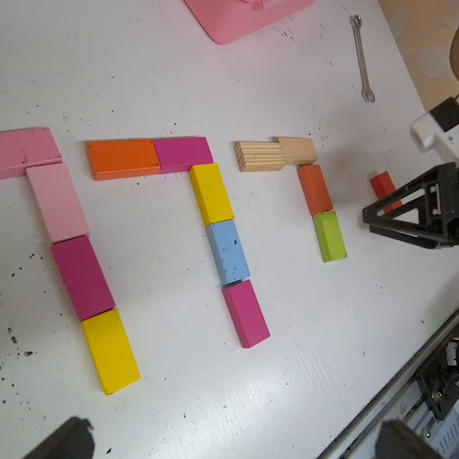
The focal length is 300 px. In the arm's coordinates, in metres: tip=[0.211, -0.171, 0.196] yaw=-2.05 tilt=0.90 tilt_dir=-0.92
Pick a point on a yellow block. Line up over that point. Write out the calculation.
Yellow block: pixel (103, 328)
Going straight down, the gripper lands at: (132, 393)
Offset right in the picture ~ -0.030 m
Offset up in the picture ~ 0.047 m
Picture right, in the arm's axes = (cos(yaw), sin(yaw)) = (cos(-2.05), sin(-2.05)) = (-0.461, -0.887)
Picture up, in the arm's axes = (-sin(yaw), cos(yaw)) = (0.887, -0.461)
Move = offset right * picture right + offset up * picture up = -0.030 * (-0.461, -0.887) + 0.047 * (0.887, -0.461) = (0.056, 0.005) m
New position = tip + move = (0.211, -0.171) + (0.056, 0.005) = (0.267, -0.166) m
Length of the move = sqrt(0.056**2 + 0.005**2) = 0.056 m
Lined up to begin with (within 0.02 m)? 0.056 >= 0.02, so no
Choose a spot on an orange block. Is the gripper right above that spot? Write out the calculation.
Orange block: pixel (118, 158)
Going straight down, the gripper lands at: (132, 393)
Offset right in the picture ~ -0.036 m
Offset up in the picture ~ 0.190 m
Picture right, in the arm's axes = (cos(yaw), sin(yaw)) = (cos(-2.05), sin(-2.05)) = (-0.461, -0.887)
Picture up, in the arm's axes = (-sin(yaw), cos(yaw)) = (0.887, -0.461)
Move = offset right * picture right + offset up * picture up = -0.036 * (-0.461, -0.887) + 0.190 * (0.887, -0.461) = (0.185, -0.056) m
New position = tip + move = (0.211, -0.171) + (0.185, -0.056) = (0.396, -0.227) m
Length of the move = sqrt(0.185**2 + (-0.056)**2) = 0.193 m
Lined up (within 0.02 m)? 0.193 >= 0.02, so no
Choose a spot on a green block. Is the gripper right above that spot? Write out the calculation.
Green block: pixel (331, 241)
Going straight down, the gripper lands at: (132, 393)
Offset right in the picture ~ 0.223 m
Offset up in the picture ~ 0.162 m
Picture right, in the arm's axes = (cos(yaw), sin(yaw)) = (cos(-2.05), sin(-2.05)) = (-0.461, -0.887)
Picture up, in the arm's axes = (-sin(yaw), cos(yaw)) = (0.887, -0.461)
Move = offset right * picture right + offset up * picture up = 0.223 * (-0.461, -0.887) + 0.162 * (0.887, -0.461) = (0.041, -0.272) m
New position = tip + move = (0.211, -0.171) + (0.041, -0.272) = (0.252, -0.443) m
Length of the move = sqrt(0.041**2 + (-0.272)**2) = 0.275 m
Lined up (within 0.02 m)? 0.275 >= 0.02, so no
